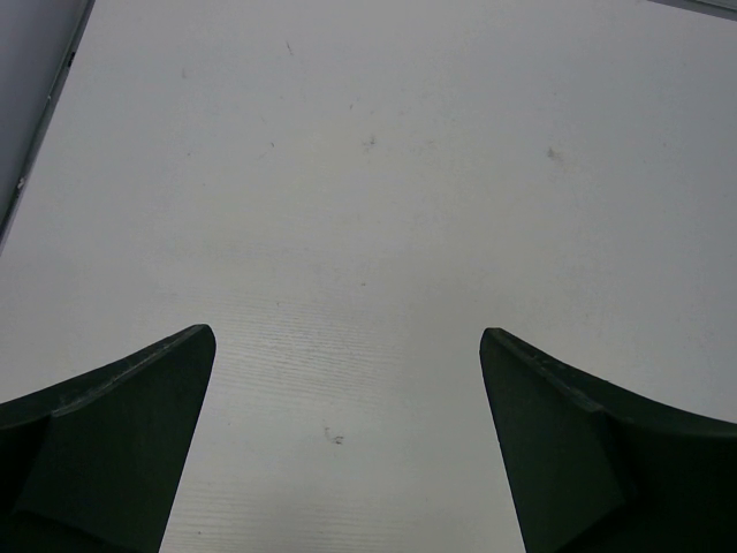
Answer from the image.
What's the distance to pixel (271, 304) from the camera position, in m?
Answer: 0.371 m.
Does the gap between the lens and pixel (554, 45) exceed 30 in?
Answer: nope
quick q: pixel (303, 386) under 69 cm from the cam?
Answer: yep
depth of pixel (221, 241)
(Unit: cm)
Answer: Around 38.0 cm.
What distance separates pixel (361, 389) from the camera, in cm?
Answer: It's about 36.1 cm away.
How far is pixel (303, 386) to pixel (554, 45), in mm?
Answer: roughly 460 mm
